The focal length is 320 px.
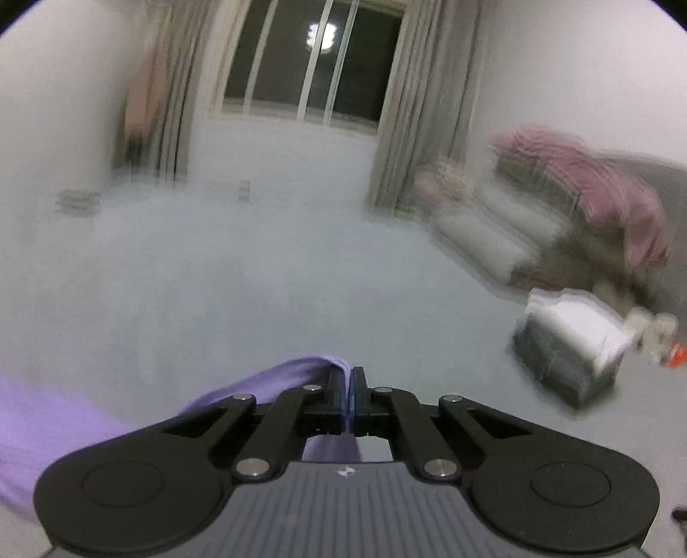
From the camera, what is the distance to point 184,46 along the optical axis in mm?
1550

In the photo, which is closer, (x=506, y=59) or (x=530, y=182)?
(x=530, y=182)

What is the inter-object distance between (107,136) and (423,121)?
93.65 inches

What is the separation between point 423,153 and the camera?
88.71 inches

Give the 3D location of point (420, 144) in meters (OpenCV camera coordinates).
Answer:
(0.565, -1.182, 2.209)

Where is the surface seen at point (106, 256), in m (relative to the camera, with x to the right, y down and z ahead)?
(-0.427, -0.075, 0.449)

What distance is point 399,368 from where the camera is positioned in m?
0.355

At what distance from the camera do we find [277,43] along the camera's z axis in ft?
6.326

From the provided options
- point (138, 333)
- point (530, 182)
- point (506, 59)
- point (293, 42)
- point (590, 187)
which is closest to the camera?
point (138, 333)

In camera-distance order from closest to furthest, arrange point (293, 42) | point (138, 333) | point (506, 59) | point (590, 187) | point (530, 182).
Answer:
point (138, 333) < point (590, 187) < point (530, 182) < point (506, 59) < point (293, 42)

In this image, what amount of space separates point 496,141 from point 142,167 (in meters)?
2.304

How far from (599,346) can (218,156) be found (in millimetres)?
2524

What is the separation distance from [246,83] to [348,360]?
259.0 cm

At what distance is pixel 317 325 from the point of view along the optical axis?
15.92 inches

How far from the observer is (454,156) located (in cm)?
234.0

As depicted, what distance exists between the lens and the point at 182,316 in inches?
13.79

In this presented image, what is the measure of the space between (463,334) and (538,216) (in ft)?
1.755

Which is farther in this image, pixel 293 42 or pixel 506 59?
pixel 293 42

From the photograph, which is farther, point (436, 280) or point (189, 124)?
point (189, 124)

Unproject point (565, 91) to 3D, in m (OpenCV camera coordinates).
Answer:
(1.276, -1.202, 1.233)

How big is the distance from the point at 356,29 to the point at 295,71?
659mm

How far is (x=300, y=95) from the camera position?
2171 mm

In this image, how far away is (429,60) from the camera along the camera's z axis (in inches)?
74.62
